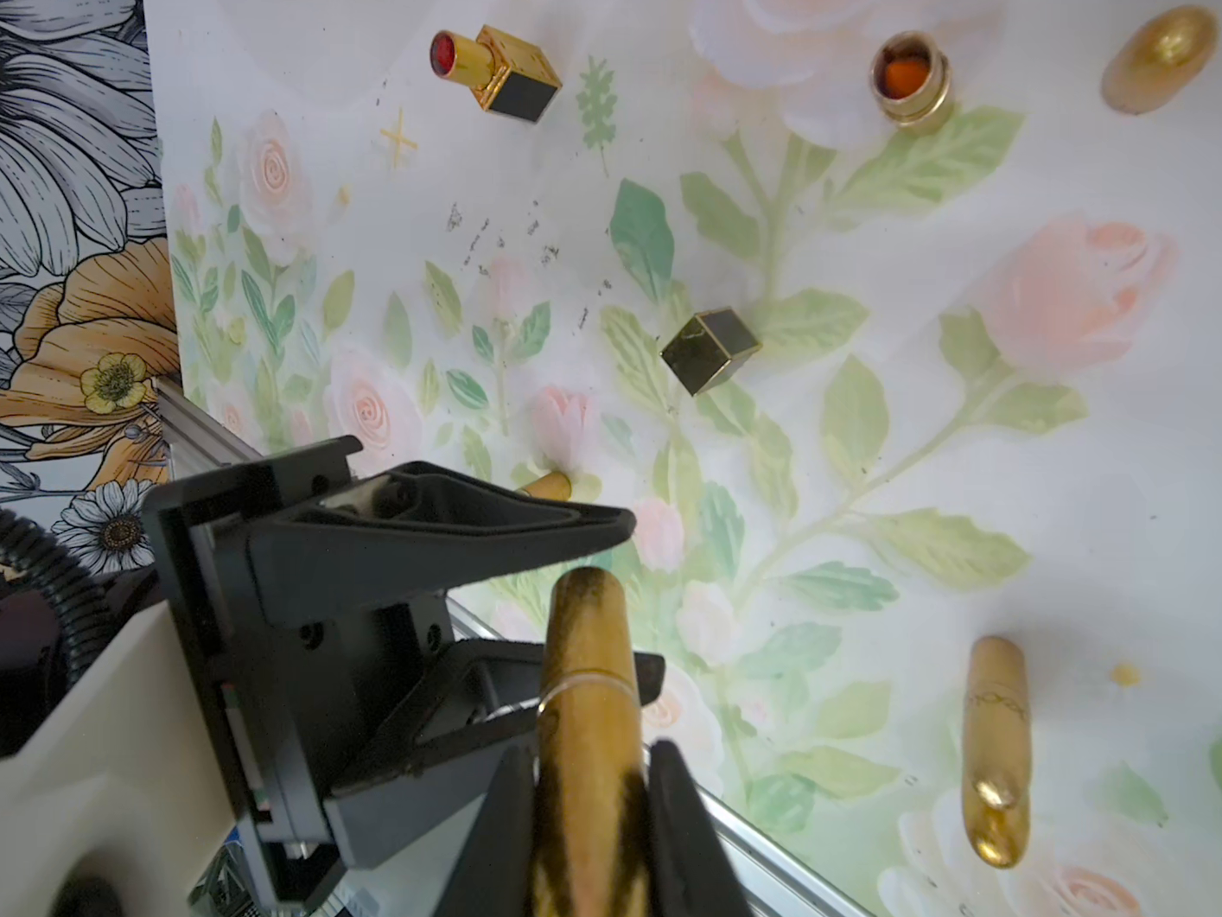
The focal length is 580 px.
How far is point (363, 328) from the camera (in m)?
0.41
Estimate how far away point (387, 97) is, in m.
0.34
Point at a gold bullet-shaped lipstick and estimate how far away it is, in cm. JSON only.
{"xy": [497, 63], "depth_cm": 25.3}
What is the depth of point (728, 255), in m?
0.25
